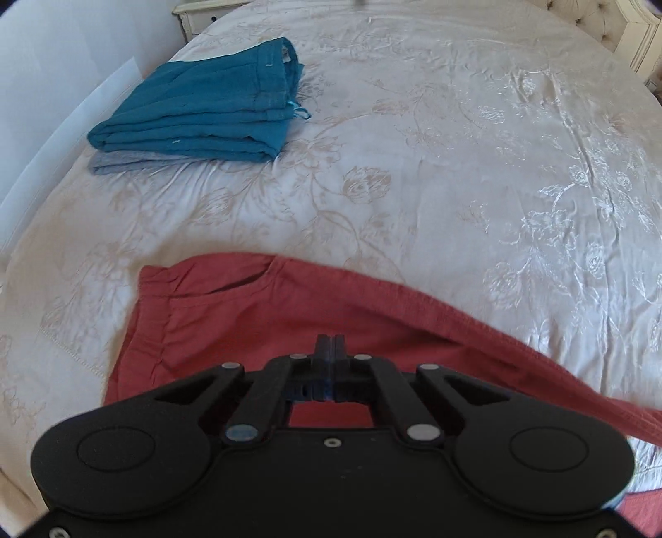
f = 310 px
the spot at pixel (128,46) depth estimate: 33.8 in
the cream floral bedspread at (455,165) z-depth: 14.1 in
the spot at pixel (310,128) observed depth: 15.0 in
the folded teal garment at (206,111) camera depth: 12.8 in
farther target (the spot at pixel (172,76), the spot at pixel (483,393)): The spot at pixel (172,76)
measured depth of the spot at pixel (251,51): 14.3 in
